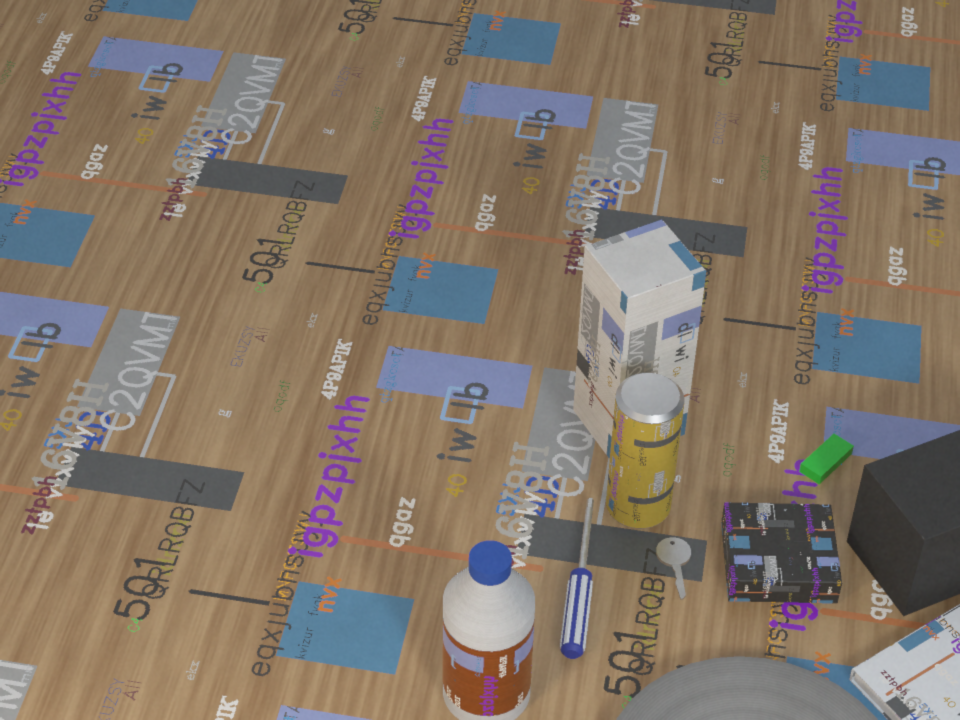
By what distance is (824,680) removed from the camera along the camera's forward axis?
1472 mm

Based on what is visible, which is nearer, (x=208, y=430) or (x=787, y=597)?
(x=787, y=597)

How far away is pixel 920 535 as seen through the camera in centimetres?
147.3

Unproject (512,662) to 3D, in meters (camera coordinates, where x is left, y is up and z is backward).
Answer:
(-0.023, -0.216, -1.410)

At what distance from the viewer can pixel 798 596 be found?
153.9 centimetres

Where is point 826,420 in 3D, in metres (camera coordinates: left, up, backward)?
(-0.295, -0.051, -1.681)

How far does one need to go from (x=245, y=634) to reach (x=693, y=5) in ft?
3.01

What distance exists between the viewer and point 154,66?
2.01m

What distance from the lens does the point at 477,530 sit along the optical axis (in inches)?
62.66

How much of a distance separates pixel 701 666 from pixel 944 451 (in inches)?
10.07

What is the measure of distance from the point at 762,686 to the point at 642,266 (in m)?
0.33

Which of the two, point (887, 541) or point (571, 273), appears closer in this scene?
point (887, 541)

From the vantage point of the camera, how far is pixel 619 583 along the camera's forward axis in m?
1.56

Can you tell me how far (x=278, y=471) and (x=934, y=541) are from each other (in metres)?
0.53

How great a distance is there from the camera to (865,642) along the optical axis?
152.0 centimetres

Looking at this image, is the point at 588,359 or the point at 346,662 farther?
the point at 588,359

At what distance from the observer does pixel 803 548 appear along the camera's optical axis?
1548 mm
